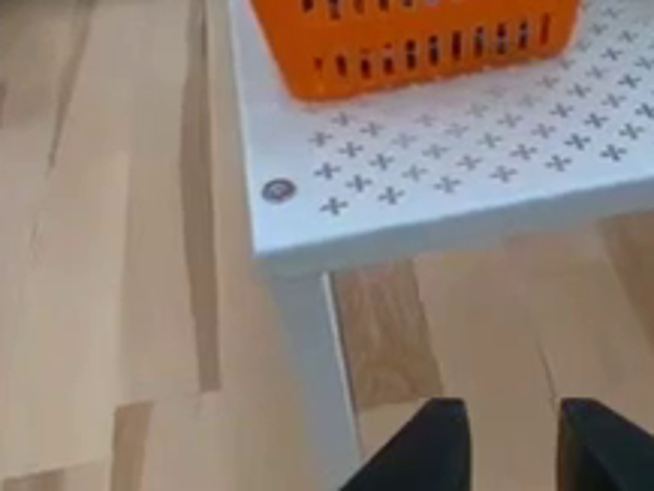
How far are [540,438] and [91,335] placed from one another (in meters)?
0.204

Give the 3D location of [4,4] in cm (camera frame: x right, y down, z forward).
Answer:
(-21.5, -16.2, 68.3)

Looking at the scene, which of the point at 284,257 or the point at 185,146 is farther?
the point at 185,146

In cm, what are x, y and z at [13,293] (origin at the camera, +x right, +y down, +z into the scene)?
(-14.6, 2.3, 47.4)

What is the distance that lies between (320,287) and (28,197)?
0.292m

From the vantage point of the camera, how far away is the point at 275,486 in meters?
0.373

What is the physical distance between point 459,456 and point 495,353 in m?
0.320

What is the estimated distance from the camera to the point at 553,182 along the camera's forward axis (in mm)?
268

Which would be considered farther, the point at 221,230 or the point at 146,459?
the point at 221,230

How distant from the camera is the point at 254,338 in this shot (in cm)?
42.9

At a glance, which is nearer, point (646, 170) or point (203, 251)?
point (646, 170)

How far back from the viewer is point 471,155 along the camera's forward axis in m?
0.282

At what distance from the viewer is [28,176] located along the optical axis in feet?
1.769

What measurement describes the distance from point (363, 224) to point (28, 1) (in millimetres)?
491

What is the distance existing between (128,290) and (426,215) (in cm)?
23.1

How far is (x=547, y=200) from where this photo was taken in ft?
0.872

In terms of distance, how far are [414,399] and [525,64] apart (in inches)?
5.79

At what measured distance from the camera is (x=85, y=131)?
56.1cm

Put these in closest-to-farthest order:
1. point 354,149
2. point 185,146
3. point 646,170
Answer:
point 646,170 → point 354,149 → point 185,146

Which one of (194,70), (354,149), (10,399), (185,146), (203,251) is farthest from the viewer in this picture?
(194,70)

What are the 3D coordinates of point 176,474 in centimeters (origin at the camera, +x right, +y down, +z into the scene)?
(-5.7, 8.9, 38.4)

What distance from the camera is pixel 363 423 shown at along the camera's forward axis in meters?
0.387

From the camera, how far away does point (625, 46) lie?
310mm
